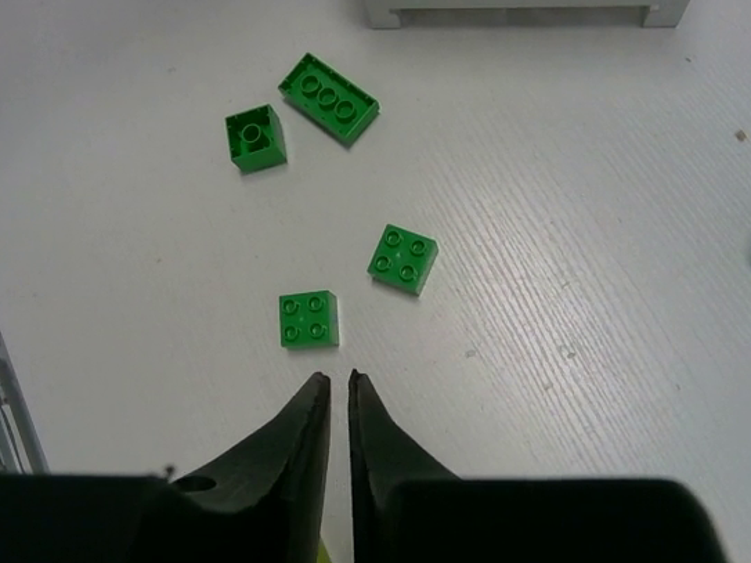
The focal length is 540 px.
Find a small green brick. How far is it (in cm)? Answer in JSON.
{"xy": [404, 256], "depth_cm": 31.7}
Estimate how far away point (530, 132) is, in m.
0.332
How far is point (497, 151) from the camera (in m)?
0.334
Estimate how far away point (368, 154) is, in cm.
35.2
